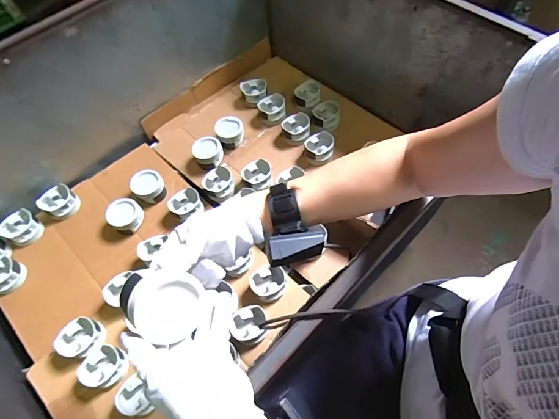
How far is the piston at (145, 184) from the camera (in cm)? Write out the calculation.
Edges: (129, 187), (166, 187)
Real size ≈ 9.2 cm
Size in pixels = 166 − 129 = 37 px
Focal length ≈ 340 px
Distance = focal length × real size ÷ size in pixels = 340 × 9.2 ÷ 37 = 84.5 cm
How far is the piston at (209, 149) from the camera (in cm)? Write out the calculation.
Edges: (191, 151), (223, 151)
Real size ≈ 8.6 cm
Size in pixels = 223 − 191 = 32 px
Distance = focal length × real size ÷ size in pixels = 340 × 8.6 ÷ 32 = 91.4 cm
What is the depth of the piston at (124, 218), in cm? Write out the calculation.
Edges: (104, 215), (144, 215)
Real size ≈ 9.5 cm
Size in pixels = 144 − 104 = 40 px
Distance = focal length × real size ÷ size in pixels = 340 × 9.5 ÷ 40 = 80.8 cm
